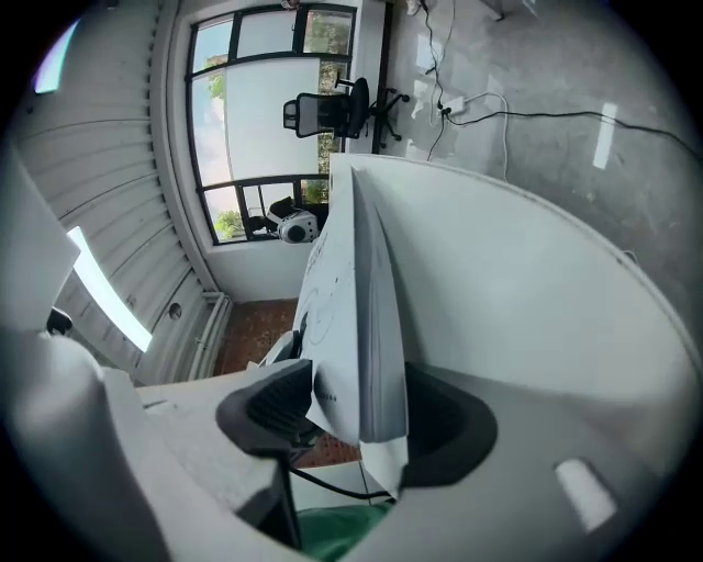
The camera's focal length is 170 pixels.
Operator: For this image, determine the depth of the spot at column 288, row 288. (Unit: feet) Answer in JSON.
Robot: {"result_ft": 9.4}
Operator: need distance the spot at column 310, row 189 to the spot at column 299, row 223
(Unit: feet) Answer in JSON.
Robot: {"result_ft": 3.0}
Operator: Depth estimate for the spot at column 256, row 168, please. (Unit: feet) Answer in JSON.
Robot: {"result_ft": 5.8}
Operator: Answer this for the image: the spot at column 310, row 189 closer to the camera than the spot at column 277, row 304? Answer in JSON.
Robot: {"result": true}
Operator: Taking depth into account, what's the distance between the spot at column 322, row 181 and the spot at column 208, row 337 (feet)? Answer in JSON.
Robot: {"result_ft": 9.0}
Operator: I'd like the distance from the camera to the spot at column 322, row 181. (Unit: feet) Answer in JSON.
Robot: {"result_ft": 6.9}
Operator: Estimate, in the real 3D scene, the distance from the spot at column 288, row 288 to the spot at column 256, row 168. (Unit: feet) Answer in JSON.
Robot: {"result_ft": 6.5}
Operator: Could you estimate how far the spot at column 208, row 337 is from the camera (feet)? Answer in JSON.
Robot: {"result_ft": 6.0}
